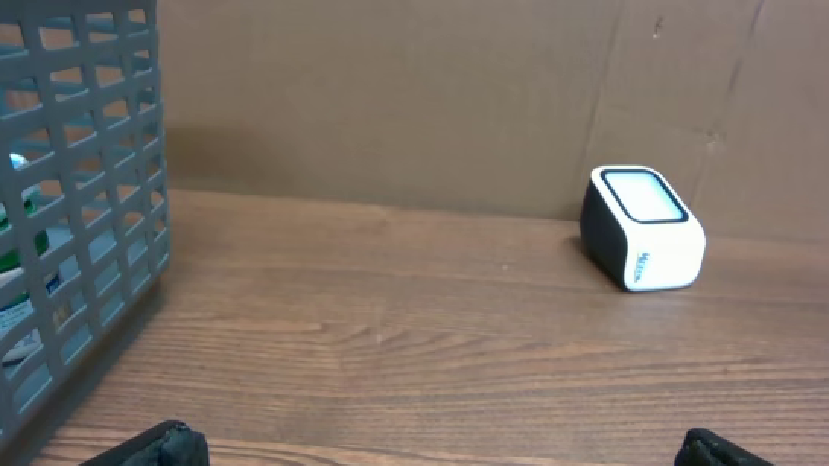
For someone standing in front of the camera and facing it, is the scanner to their right or left?
Options: left | right
left
Would shifting the gripper to the right, as the camera sees it, shrink its sideways misalignment with the scanner?
Options: no | yes
yes
Measured horizontally, which side edge of the photo is a longer distance from the basket at column 85, row 229: right or left?
Options: right | left
right
